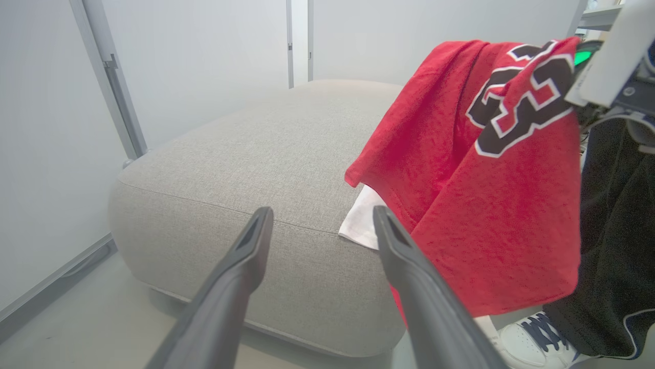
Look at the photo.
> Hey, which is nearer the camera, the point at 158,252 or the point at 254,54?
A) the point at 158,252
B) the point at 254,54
A
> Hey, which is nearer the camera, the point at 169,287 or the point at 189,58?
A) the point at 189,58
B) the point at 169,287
B
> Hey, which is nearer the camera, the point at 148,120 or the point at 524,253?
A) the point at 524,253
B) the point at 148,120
A
